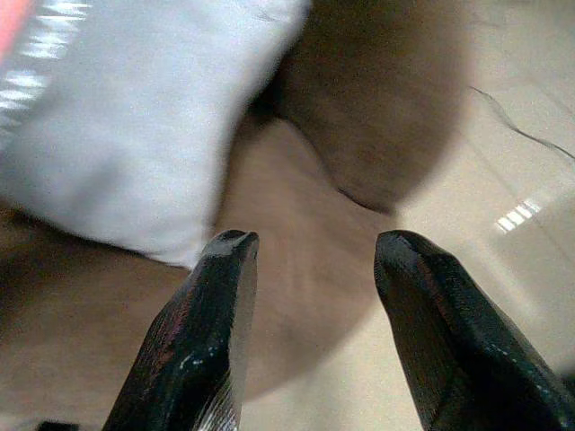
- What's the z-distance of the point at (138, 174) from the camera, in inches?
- 12.8 in
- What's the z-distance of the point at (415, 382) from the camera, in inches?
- 3.1 in
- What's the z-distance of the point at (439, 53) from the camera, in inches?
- 16.5 in
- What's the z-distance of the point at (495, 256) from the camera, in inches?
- 36.2 in
